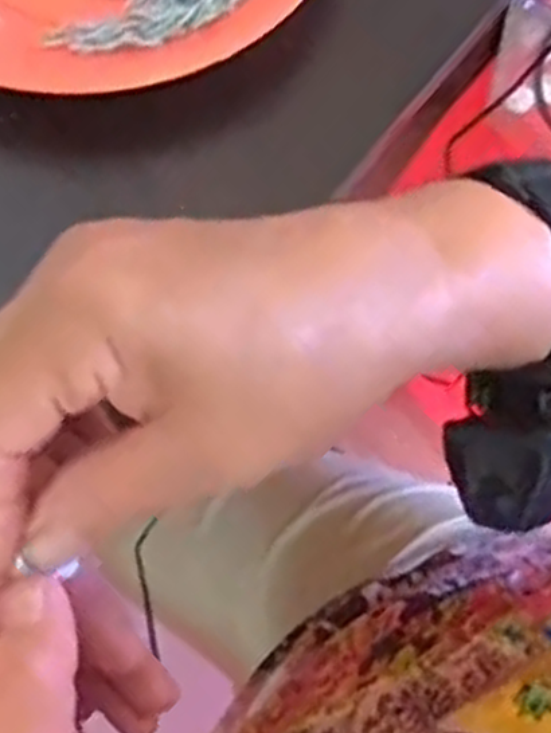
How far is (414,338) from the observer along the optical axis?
0.789 feet

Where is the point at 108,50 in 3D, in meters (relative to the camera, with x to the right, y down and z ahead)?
(-0.062, -0.118, 0.361)

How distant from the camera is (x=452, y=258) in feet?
0.816

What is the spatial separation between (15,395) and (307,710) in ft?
0.698

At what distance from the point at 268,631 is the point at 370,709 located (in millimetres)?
256

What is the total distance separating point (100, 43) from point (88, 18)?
13mm

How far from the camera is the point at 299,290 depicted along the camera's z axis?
227mm

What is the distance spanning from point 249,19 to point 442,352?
17.2cm

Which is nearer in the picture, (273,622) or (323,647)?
(323,647)

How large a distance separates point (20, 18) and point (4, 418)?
208mm

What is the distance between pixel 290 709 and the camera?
15.41 inches

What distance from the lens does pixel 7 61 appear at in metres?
0.360

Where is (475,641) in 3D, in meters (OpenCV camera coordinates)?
(0.070, 0.097, 0.363)

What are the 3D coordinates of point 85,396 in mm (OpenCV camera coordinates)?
(-43, 7, 222)

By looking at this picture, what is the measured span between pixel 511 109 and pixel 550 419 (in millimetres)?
495

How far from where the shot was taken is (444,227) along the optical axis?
0.252 metres

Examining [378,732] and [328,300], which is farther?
[378,732]

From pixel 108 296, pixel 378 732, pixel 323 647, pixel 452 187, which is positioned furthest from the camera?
pixel 323 647

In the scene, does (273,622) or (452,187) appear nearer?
(452,187)

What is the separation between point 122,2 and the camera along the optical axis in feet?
1.210

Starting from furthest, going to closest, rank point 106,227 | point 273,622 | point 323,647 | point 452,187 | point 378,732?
point 273,622, point 323,647, point 378,732, point 452,187, point 106,227

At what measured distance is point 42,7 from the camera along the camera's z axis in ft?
1.211

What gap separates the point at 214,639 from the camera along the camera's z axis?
2.036ft
